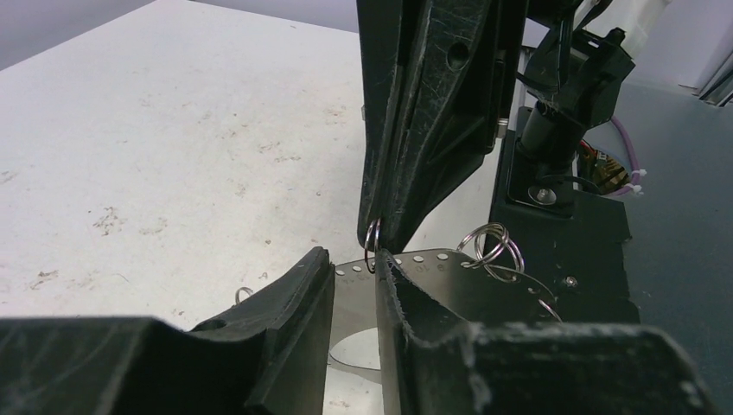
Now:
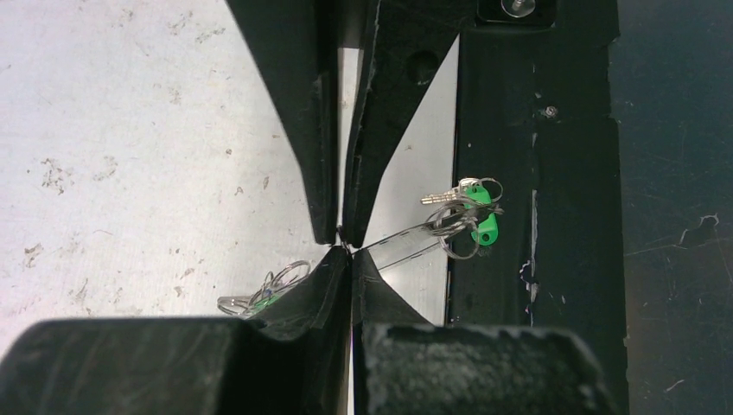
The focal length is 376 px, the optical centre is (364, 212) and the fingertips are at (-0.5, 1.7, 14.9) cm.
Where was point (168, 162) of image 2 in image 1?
[211, 236]
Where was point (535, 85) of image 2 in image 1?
[556, 257]
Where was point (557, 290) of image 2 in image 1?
out of view
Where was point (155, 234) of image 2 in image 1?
[167, 292]
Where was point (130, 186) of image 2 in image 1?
[168, 245]
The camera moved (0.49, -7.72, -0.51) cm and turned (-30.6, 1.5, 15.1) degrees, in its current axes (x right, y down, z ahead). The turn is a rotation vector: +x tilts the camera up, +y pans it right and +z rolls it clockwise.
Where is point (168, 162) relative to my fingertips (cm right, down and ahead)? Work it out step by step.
Match in image 1: (211, 236)
Lens distortion: small
With the camera's turn undone = (211, 236) rotated by (30.6, -1.5, -15.1) degrees = (170, 70)
Disparity in y = 70 - 162 = -92 px
Pixels from centre = 70 - 212 = -142 px
Depth = (focal length * move down - pixels from centre * move ahead) / disparity = (376 * (-7.72) - (-142) * (-0.51)) / (-92) = (-2902.72 - 72.42) / (-92) = -2975.14 / (-92) = 32.3 cm
Right of the camera: about -17.0 cm
Down from the camera: about -4.3 cm
From the fingertips = (right, down, depth) - fingertips = (-17.0, -4.3, 32.3) - (-0.5, 1.7, 14.9) = (-16.5, -6.0, 17.4) cm
Between the fingers? no
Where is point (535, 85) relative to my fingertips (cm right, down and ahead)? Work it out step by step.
Match in image 1: (556, 257)
Lens distortion: small
With the camera's turn undone = (556, 257) rotated by (30.6, -1.5, -15.1) degrees = (543, -10)
Disparity in y = -10 - 85 = -95 px
Pixels from centre = -10 - 212 = -222 px
Depth = (focal length * move down - pixels from centre * move ahead) / disparity = (376 * (-7.72) - (-222) * (-0.51)) / (-95) = (-2902.72 - 113.22) / (-95) = -3015.94 / (-95) = 31.7 cm
Right of the camera: about 14.6 cm
Down from the camera: about -10.8 cm
From the fingertips = (right, down, depth) - fingertips = (14.6, -10.8, 31.7) - (-0.5, 1.7, 14.9) = (15.1, -12.5, 16.8) cm
Between the fingers? no
